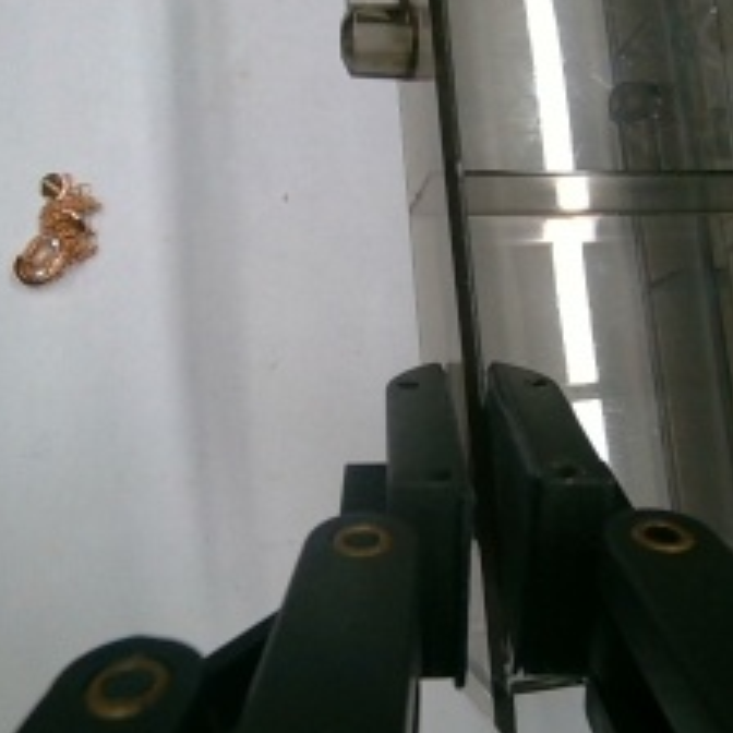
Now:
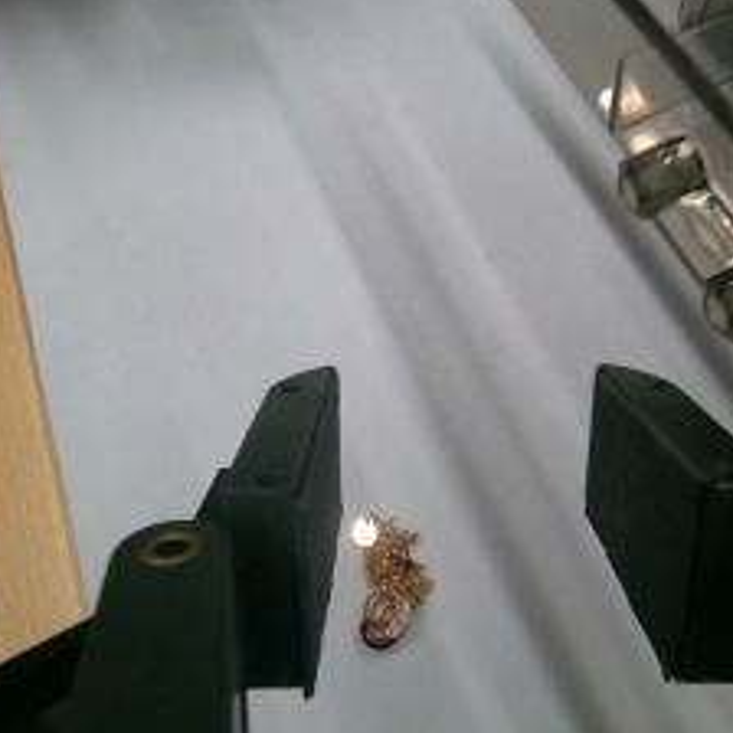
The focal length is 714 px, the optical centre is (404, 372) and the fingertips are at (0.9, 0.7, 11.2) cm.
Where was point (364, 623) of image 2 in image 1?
[21, 259]
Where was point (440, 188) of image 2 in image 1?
out of view
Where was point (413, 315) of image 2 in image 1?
[192, 0]
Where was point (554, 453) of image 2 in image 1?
[253, 184]
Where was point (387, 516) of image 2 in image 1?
[79, 180]
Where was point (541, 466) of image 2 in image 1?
[237, 191]
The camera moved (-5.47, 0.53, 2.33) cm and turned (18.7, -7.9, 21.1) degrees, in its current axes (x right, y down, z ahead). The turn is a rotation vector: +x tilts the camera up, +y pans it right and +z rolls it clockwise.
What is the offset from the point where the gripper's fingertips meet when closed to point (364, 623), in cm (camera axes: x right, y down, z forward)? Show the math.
In image 1: (21, 259)
Lens distortion: small
With the camera's turn undone = (21, 259) rotated by (-18.7, 7.9, -21.1) degrees = (157, 614)
Parallax in x = 157 − 364 = -207 px
Pixels from centre = 157 − 404 = -247 px
Depth = (focal length × move right − pixels from centre × move ahead) ÷ parallax = (714 × (-5.47) − (-247) × 2.33) ÷ (-207) = (-3905.58 − (-575.51)) ÷ (-207) = -3330.07 ÷ (-207) = 16.1 cm
Right of the camera = (x − centre x) × depth ÷ focal length = (364 − 404) × 16.1 ÷ 714 = -0.9 cm
Down from the camera = (y − centre y) × depth ÷ focal length = (623 − 372) × 16.1 ÷ 714 = 5.7 cm
From the fingertips = (right, down, depth) − fingertips = (-0.9, 5.7, 16.1) − (0.9, 0.7, 11.2) = (-1.8, 5.0, 4.9) cm
Between the fingers? no
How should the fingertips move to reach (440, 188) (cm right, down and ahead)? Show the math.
In image 1: out of view, so can't triangulate
Depth ≈ 21.7 cm
Right of the camera = (x − centre x) × depth ÷ focal length = (440 − 404) × 21.7 ÷ 714 = 1.1 cm
Down from the camera = (y − centre y) × depth ÷ focal length = (188 − 372) × 21.7 ÷ 714 = -5.6 cm
From the fingertips = (right, down, depth) − fingertips = (1.1, -5.6, 21.7) − (0.9, 0.7, 11.2) = (0.2, -6.3, 10.5) cm
Between the fingers? no
